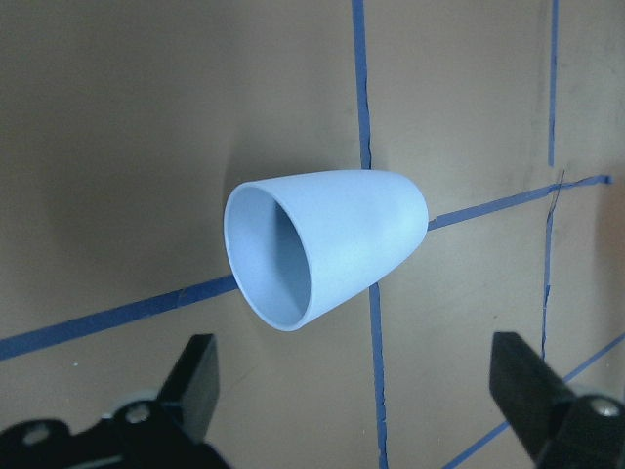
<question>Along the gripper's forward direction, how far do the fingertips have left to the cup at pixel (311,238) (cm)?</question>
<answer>5.4 cm</answer>
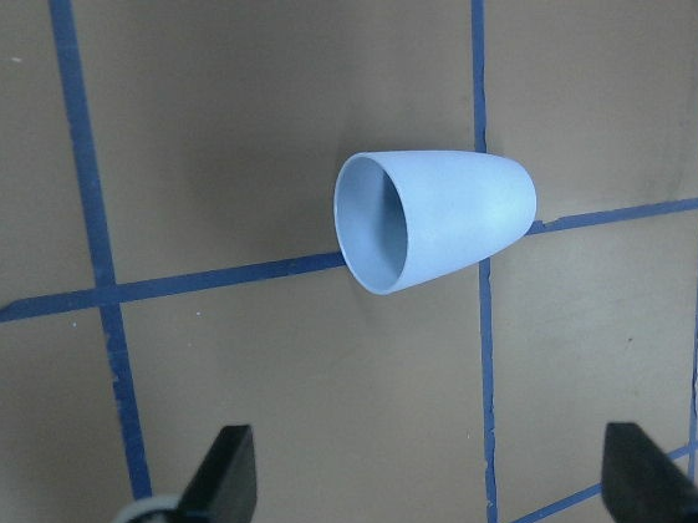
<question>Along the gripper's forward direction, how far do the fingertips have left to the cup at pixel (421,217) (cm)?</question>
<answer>15.0 cm</answer>
